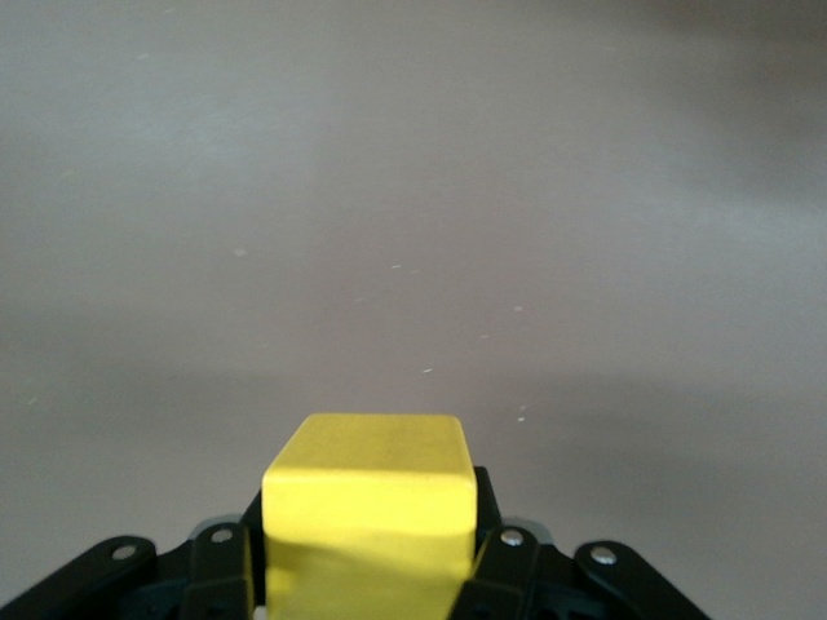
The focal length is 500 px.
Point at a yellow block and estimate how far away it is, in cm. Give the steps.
Location: (368, 494)
Edges: (262, 516), (474, 516)
Apparent span = 474 - 262 = 212 px
Real span ~ 5.0 cm
Distance = focal length * real span / apparent span = 500 * 5.0 / 212 = 11.8 cm
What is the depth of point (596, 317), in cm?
35.2
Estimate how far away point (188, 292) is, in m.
0.356
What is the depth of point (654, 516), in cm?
37.0
